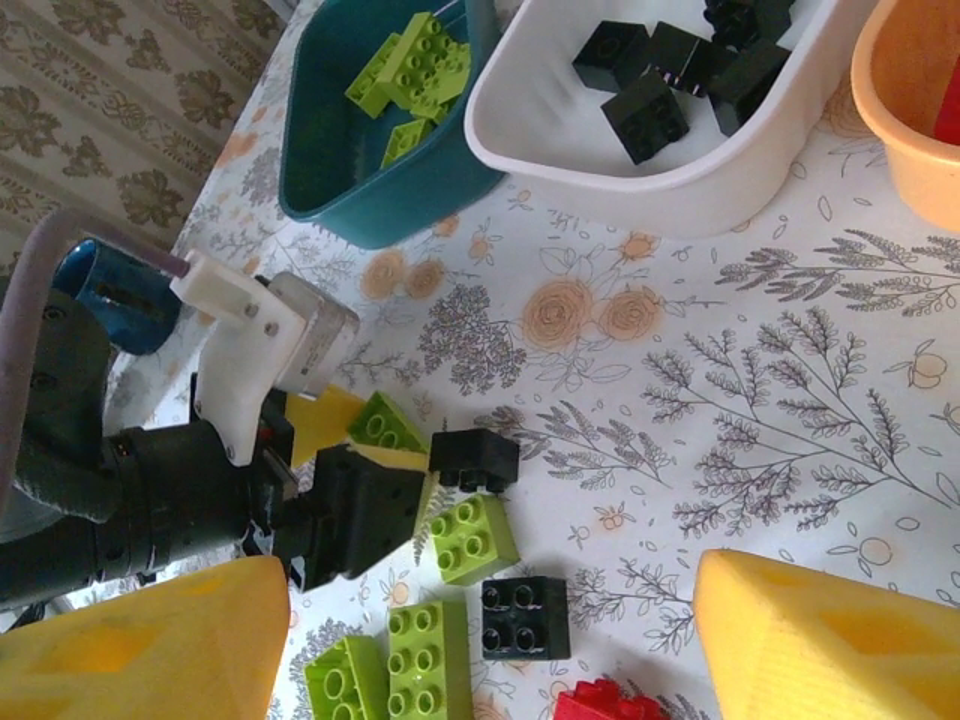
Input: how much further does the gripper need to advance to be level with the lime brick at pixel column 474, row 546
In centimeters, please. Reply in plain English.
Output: Roughly 13.4 centimetres.
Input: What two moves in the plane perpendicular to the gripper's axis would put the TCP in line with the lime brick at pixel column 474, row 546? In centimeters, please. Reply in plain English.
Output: Move 0.4 centimetres left and 11.6 centimetres down.
